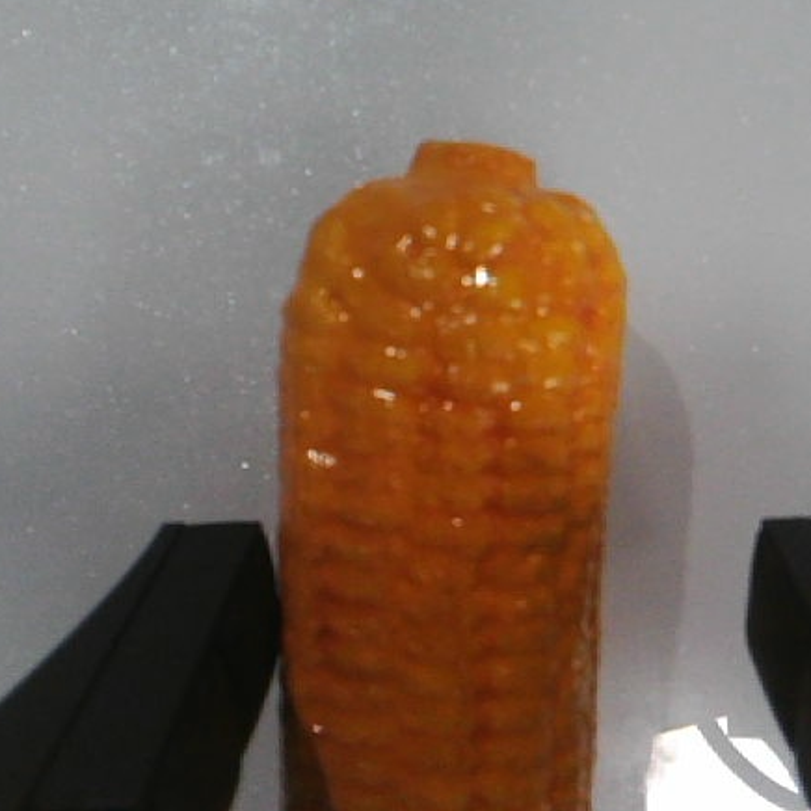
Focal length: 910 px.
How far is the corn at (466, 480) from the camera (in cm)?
11.0
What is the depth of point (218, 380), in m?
0.15
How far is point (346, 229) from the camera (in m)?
0.11
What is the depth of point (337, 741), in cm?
10.7
